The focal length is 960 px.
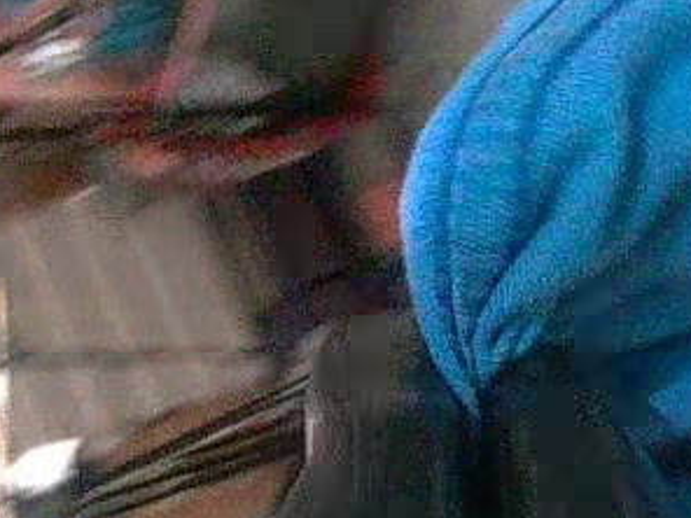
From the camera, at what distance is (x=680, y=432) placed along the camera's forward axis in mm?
95

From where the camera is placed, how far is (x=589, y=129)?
7.8 cm

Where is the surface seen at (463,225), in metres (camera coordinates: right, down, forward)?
(0.010, -0.003, 0.079)

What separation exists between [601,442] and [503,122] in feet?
0.091

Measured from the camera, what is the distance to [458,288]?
0.264ft

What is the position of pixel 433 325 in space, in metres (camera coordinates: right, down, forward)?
(0.008, 0.006, 0.082)

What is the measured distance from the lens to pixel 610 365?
9.2cm

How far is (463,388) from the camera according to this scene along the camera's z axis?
0.080m

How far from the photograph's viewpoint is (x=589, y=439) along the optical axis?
70mm

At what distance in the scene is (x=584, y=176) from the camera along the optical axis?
0.078 m

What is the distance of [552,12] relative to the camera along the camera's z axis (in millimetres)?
90

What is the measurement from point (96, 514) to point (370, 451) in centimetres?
95.2

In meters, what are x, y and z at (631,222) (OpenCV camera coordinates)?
(0.025, -0.003, 0.081)

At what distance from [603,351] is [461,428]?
21 millimetres

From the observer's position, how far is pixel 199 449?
3.461ft
